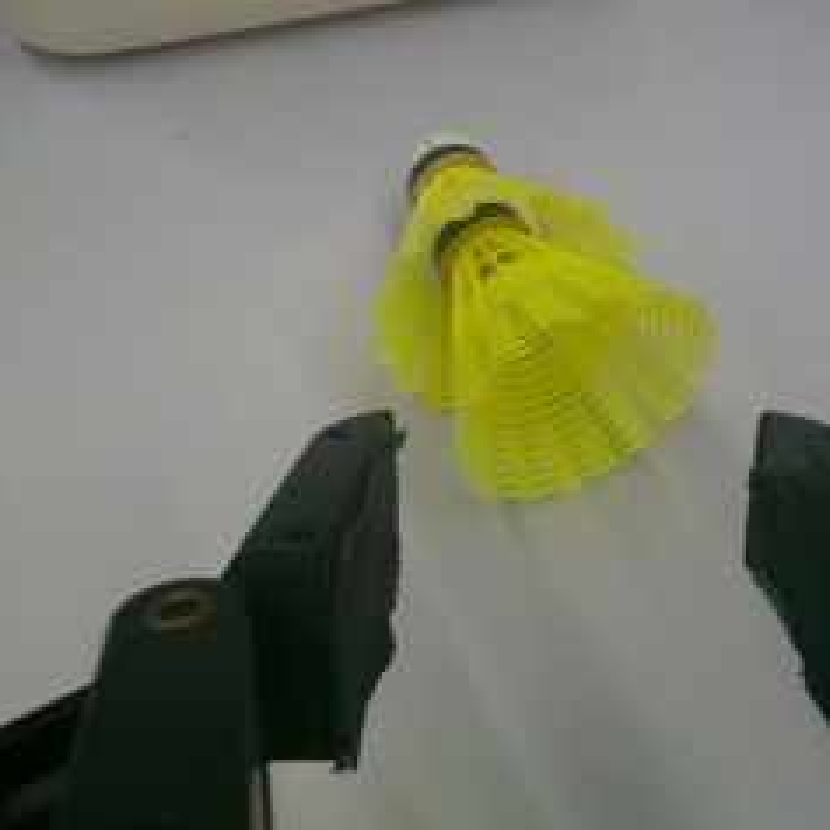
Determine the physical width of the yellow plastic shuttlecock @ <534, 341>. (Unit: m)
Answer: 0.083m
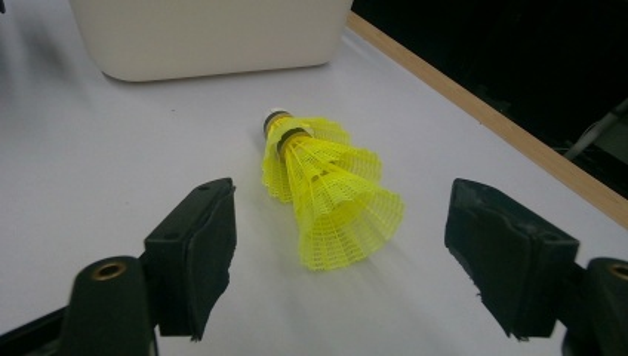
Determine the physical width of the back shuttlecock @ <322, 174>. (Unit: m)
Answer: 0.070m
